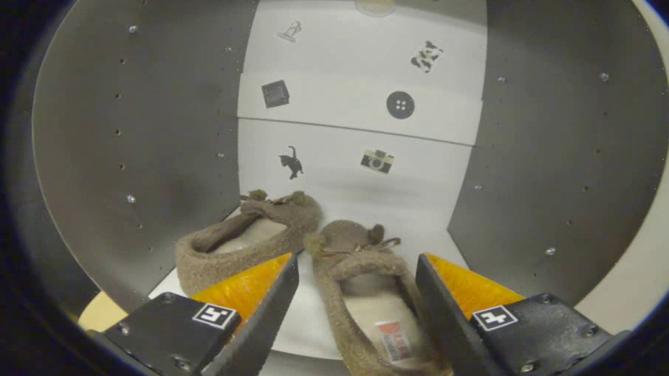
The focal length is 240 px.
Q1. From the camera, how far is the white back panel at pixel (x=363, y=81), in metres? Tell me briefly.
A1. Roughly 0.316 metres from the viewpoint.

Q2. How far does the camera sit from point (x=301, y=1), in metres? Answer in a sentence.
A2. It's roughly 0.260 metres from the lens.

Q3. Point (x=458, y=65) closer than 0.16 metres to the lens?
A3. no

Q4. What is the distance between the camera and point (x=402, y=12), in metres? Answer in a sentence.
A4. The depth is 0.253 metres.

Q5. Measure the white back panel at pixel (x=363, y=81) to point (x=301, y=1), straight line. Give it in metres. Tell me briefly.
A5. 0.196 metres or so.

Q6. How far does the camera sit from point (x=345, y=160), in metres? Tell me briefly.
A6. Estimated at 0.375 metres.

Q7. If I'm looking through this camera, how far away is point (x=353, y=40), in metres? Answer in a sentence.
A7. The depth is 0.288 metres.

Q8. Please report the distance between the lens and point (x=320, y=164). Give it in metres. Tell me briefly.
A8. Close to 0.383 metres.

